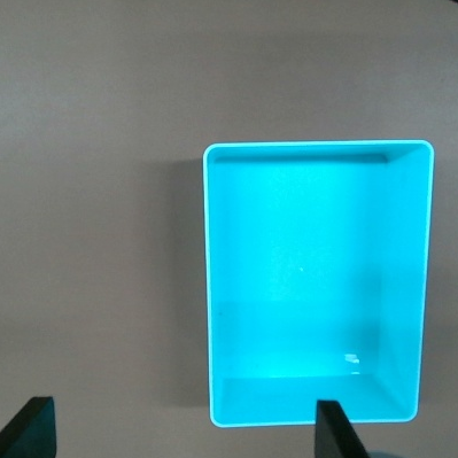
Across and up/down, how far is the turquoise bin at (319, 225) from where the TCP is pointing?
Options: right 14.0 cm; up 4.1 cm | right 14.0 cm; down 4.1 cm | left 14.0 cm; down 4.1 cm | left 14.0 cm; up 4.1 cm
right 14.0 cm; up 4.1 cm
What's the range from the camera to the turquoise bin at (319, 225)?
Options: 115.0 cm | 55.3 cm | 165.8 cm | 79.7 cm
55.3 cm
